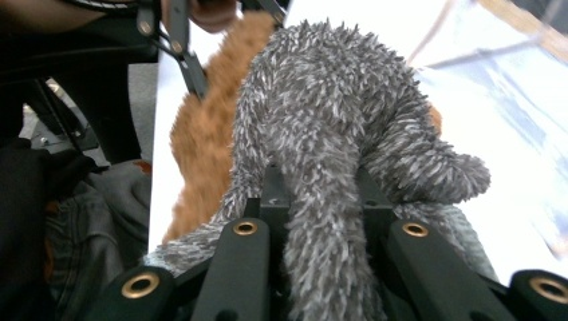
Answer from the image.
(1) If I drew a straight line from the point at (x=60, y=32) to the point at (x=75, y=32), how long would it be, in centimeters? Number only.
Solution: 1.7
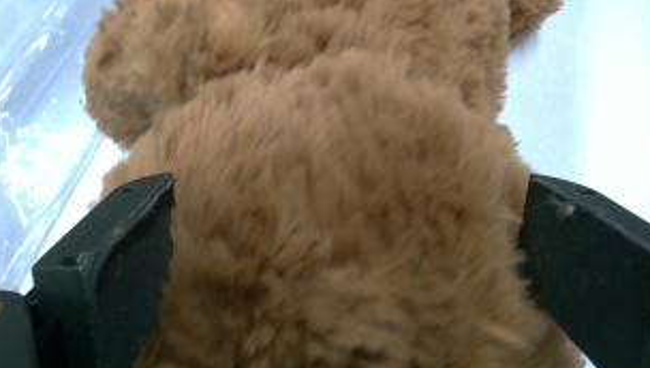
(2) If I drew a straight line from the point at (x=163, y=152) to the point at (x=54, y=206), how long would it be, in centimeters? Number only.
Solution: 19.9
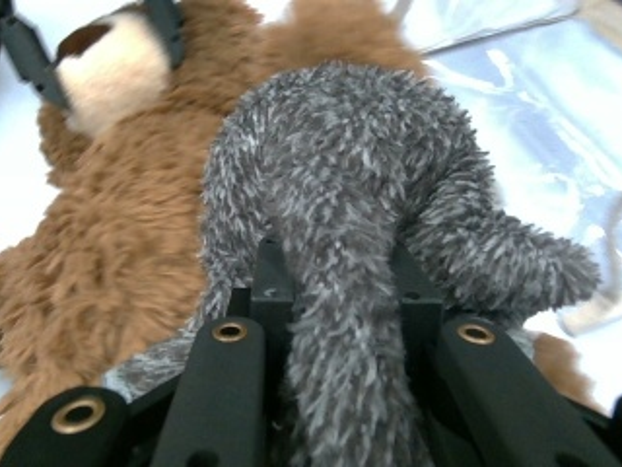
(3) If I drew a straight line from the point at (x=401, y=102) to the point at (x=310, y=150), how long would it be, in centimeters? Number only.
Solution: 2.6
